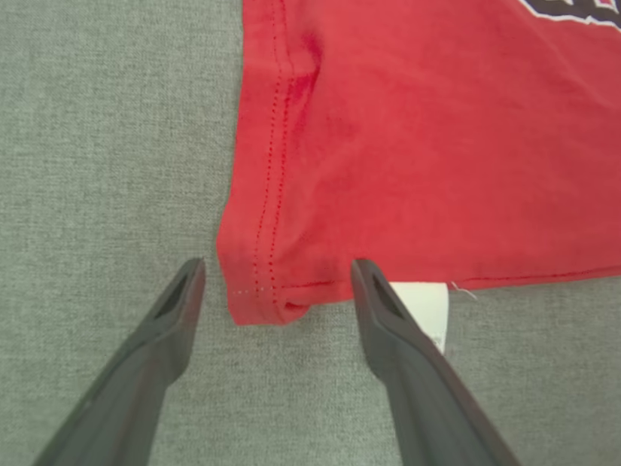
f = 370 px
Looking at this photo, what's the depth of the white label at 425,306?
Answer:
129mm.
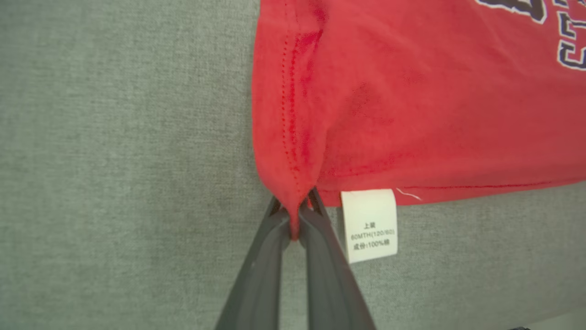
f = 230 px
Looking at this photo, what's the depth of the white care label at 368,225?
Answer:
101mm.
